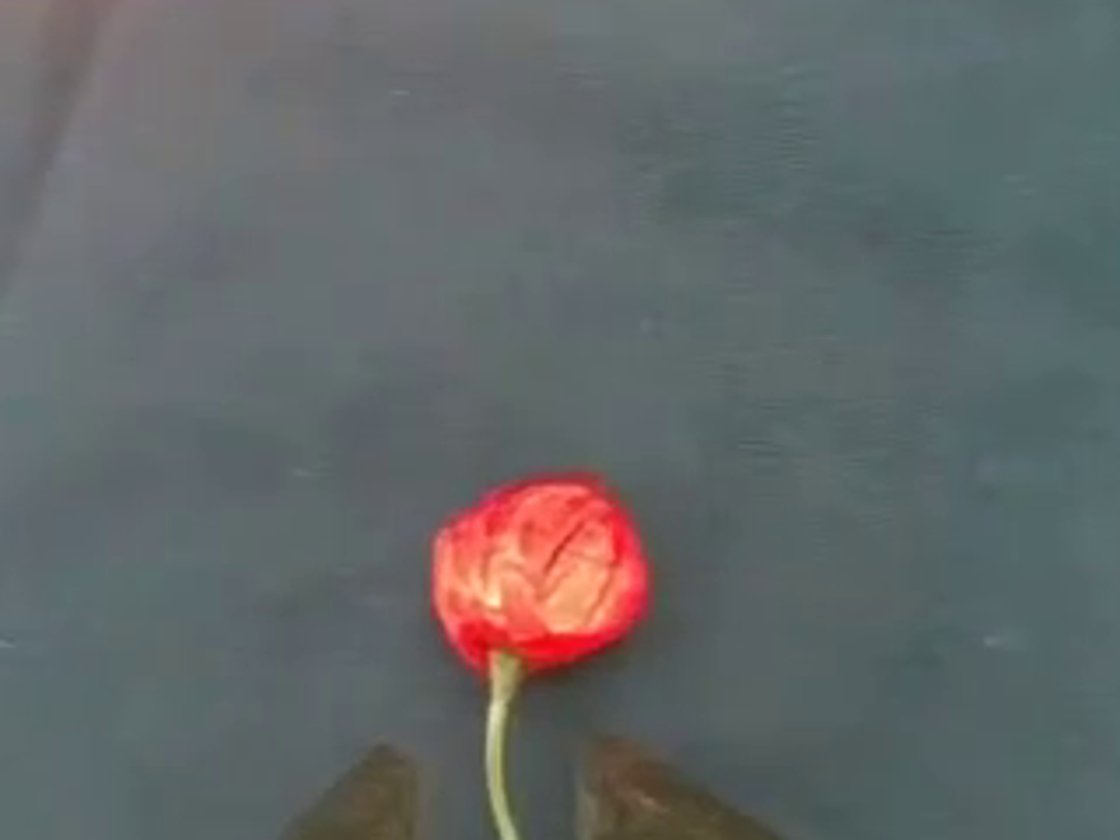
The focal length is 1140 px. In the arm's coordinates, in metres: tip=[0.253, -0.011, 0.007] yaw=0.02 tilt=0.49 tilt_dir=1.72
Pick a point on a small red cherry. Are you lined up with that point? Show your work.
Small red cherry: pixel (544, 575)
Spot straight below the gripper: (502, 774)
Error right in the picture ≈ 0.003 m
Error up in the picture ≈ 0.020 m
Picture right, in the arm's axes = (cos(yaw), sin(yaw)) = (cos(0.02), sin(0.02)) = (1.000, 0.020)
Picture up, in the arm's axes = (-sin(yaw), cos(yaw)) = (-0.020, 1.000)
Move = error right × picture right + error up × picture up = 0.003 × (1.000, 0.020) + 0.020 × (-0.020, 1.000) = (0.003, 0.020) m
Target = tip + move = (0.253, -0.011) + (0.003, 0.020) = (0.256, 0.009) m
Distance to move = √(0.003² + 0.020²) = 0.02022 m
Lined up (within 0.02 m)? 0.02022 ≥ 0.02, so no
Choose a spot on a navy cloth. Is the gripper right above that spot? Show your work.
Navy cloth: pixel (1020, 365)
Spot straight below the gripper: (502, 774)
Error right in the picture ≈ 0.056 m
Error up in the picture ≈ 0.044 m
Picture right, in the arm's axes = (cos(yaw), sin(yaw)) = (cos(0.02), sin(0.02)) = (1.000, 0.020)
Picture up, in the arm's axes = (-sin(yaw), cos(yaw)) = (-0.020, 1.000)
Move = error right × picture right + error up × picture up = 0.056 × (1.000, 0.020) + 0.044 × (-0.020, 1.000) = (0.055, 0.045) m
Target = tip + move = (0.253, -0.011) + (0.055, 0.045) = (0.308, 0.034) m
Distance to move = √(0.055² + 0.045²) = 0.071 m
Lined up (within 0.02 m)? 0.071 ≥ 0.02, so no
